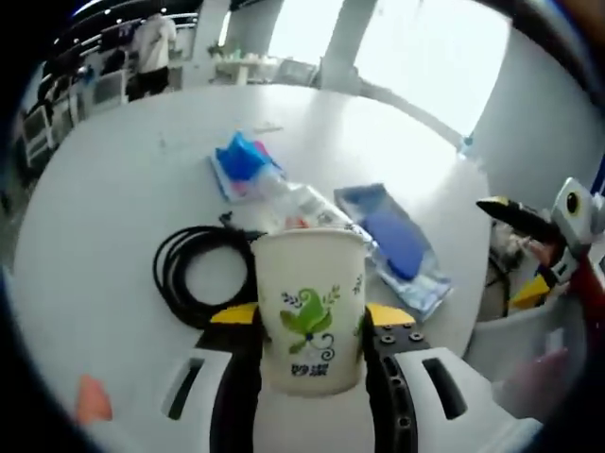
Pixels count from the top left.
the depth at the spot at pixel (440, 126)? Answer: 1679mm.
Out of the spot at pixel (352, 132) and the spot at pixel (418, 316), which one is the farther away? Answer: The spot at pixel (352, 132).
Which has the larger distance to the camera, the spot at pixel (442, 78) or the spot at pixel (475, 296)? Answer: The spot at pixel (442, 78).
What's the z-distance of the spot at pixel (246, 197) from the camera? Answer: 257mm.
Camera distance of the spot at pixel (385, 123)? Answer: 872mm.
